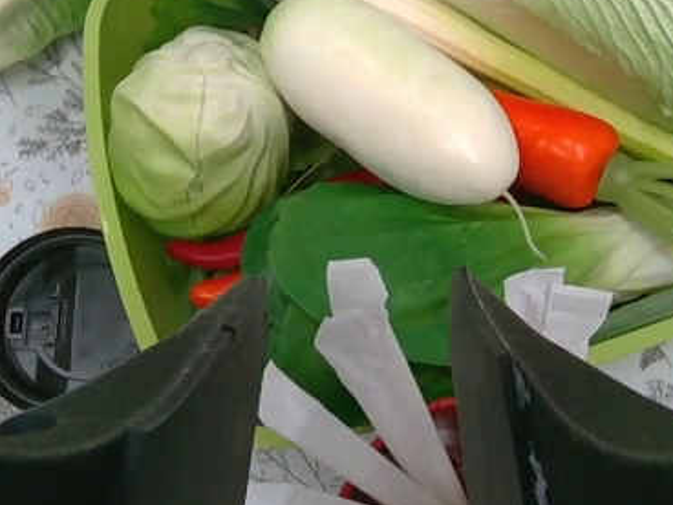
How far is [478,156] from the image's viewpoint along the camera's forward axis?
269 mm

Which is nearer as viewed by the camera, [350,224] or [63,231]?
[350,224]

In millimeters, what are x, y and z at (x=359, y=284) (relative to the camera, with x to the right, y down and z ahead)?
(6, 8, 175)

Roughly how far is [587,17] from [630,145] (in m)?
0.064

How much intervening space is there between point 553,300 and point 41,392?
28.4 centimetres

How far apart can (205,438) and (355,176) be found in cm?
26.2

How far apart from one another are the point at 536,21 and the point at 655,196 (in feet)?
0.308

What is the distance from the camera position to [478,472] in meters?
0.110

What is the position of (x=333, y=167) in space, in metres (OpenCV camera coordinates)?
(-0.001, -0.041, 0.347)

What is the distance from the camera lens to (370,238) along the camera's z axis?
0.277 metres

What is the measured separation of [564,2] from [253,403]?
0.237 m

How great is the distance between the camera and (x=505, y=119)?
0.903 feet

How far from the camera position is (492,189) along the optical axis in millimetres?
271

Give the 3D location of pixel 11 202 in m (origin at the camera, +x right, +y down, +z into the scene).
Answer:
(-0.188, -0.030, 0.421)

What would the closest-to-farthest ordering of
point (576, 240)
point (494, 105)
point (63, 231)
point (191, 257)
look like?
point (494, 105) < point (576, 240) < point (191, 257) < point (63, 231)

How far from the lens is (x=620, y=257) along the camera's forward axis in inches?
12.32

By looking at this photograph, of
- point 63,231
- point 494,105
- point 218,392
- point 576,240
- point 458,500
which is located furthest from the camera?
point 63,231

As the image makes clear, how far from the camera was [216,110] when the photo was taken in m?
0.304

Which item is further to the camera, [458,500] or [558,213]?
[558,213]

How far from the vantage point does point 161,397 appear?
8.7 cm

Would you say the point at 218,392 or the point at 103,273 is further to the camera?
the point at 103,273

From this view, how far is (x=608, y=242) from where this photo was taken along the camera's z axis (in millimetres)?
311

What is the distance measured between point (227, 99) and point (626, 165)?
176 mm
